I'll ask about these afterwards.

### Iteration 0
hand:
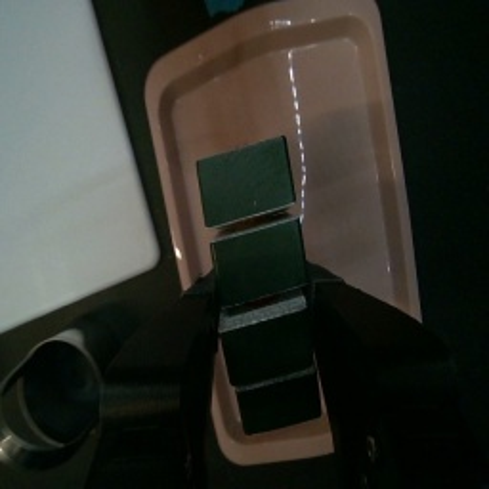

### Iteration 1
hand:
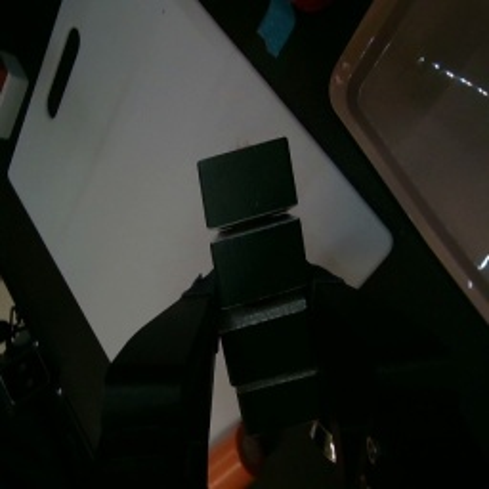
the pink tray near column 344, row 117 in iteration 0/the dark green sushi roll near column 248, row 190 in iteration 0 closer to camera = The dark green sushi roll
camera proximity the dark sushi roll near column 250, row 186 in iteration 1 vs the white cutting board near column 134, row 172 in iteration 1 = The dark sushi roll
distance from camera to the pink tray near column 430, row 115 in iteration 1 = 193 mm
